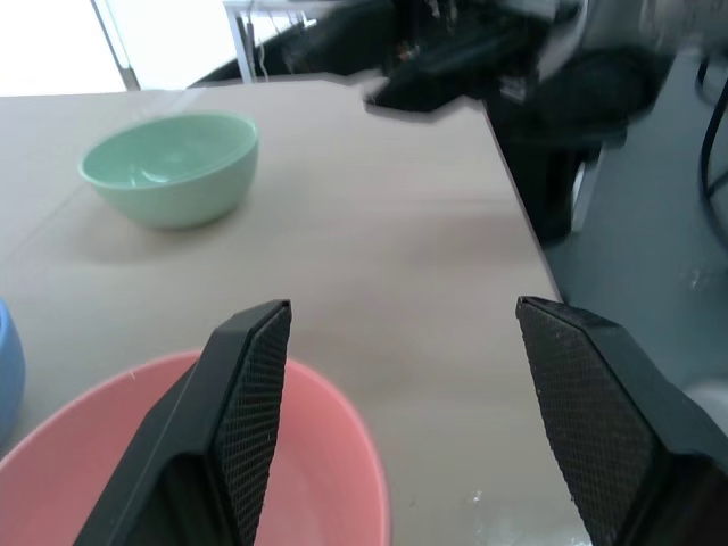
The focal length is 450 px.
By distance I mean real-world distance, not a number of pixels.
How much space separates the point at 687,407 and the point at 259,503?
6.8 cm

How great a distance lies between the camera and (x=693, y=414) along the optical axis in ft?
0.198

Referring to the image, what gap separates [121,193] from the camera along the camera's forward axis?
326 mm

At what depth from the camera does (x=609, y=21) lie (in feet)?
0.730

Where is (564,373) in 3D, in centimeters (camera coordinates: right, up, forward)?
(3.6, -1.8, 8.1)

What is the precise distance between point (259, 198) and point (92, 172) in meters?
0.137

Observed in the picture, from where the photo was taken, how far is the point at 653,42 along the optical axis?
245mm

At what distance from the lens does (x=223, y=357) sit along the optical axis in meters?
0.073

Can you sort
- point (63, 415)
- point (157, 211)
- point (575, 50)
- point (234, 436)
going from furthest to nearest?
point (157, 211), point (575, 50), point (63, 415), point (234, 436)

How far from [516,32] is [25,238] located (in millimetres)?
390

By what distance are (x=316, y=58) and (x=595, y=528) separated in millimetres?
199

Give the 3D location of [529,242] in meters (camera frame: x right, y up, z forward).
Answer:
(0.115, 0.023, 0.316)

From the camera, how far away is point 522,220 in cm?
33.8

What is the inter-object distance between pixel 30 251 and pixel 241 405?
373 millimetres

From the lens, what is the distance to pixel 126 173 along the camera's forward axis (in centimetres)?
39.5

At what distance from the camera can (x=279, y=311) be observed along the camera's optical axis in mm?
98

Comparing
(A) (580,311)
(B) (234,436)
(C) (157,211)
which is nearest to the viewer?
(B) (234,436)

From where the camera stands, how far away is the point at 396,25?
207 millimetres

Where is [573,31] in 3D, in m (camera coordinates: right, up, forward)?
(0.101, 0.118, 0.215)

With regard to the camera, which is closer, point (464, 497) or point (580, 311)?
point (580, 311)

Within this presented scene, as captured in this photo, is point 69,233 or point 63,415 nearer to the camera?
point 63,415

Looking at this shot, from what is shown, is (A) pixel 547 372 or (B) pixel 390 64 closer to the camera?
(A) pixel 547 372

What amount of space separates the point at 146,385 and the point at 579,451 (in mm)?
168
